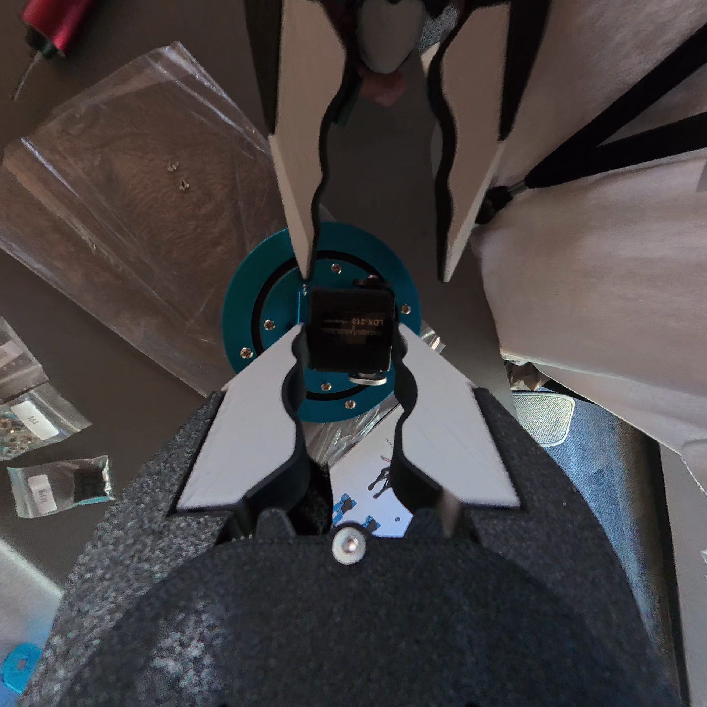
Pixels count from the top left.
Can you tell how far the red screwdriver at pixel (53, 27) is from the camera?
6.5 in
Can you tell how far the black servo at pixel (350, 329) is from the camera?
5.5 in
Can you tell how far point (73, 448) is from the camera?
8.7 in
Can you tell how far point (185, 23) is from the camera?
7.5 in
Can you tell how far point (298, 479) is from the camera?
2.8 in
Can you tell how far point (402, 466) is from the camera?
2.9 in
